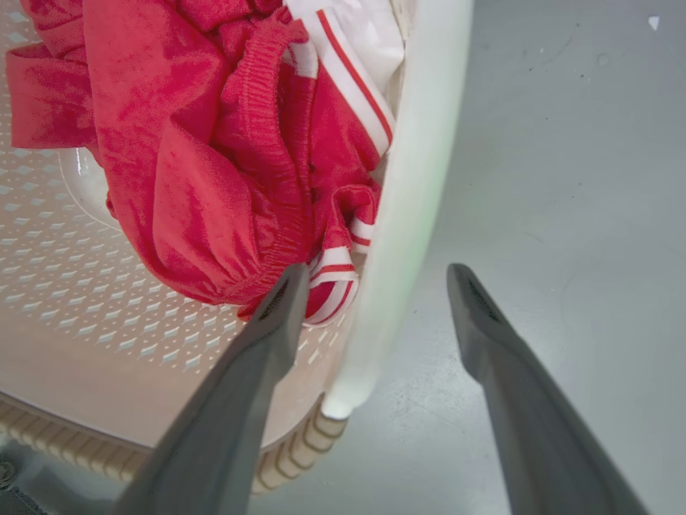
What's the distance from my viewpoint to the spot at pixel (444, 347)?
266 millimeters
The spot at pixel (404, 480) is how far from the spot at pixel (561, 43)?
352 millimeters
Which is nearest the camera out of the spot at pixel (602, 328) and the spot at pixel (561, 43)?
the spot at pixel (561, 43)
What's the z-distance of the spot at pixel (73, 357) from the camera?
179 millimeters
Say which is more distant from the camera: the spot at pixel (306, 169) or the spot at pixel (404, 480).
the spot at pixel (404, 480)
What's the depth to the spot at pixel (618, 119)?
196 millimeters
